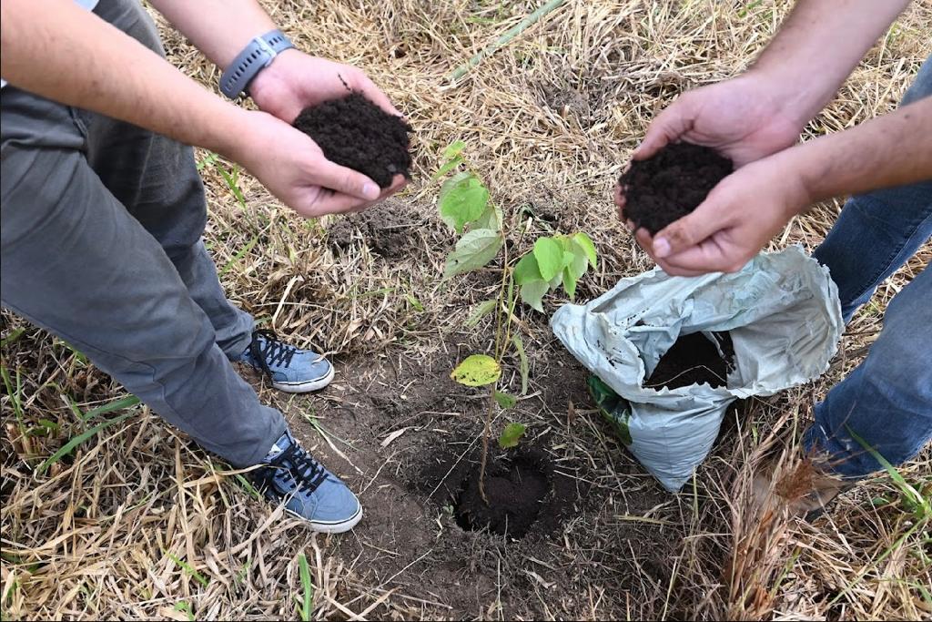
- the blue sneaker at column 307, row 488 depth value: 125.2cm
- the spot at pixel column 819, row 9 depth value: 107.9cm
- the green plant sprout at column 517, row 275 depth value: 101.5cm
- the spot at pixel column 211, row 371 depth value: 107.6cm
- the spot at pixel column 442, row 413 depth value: 140.2cm
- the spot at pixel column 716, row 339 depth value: 140.5cm
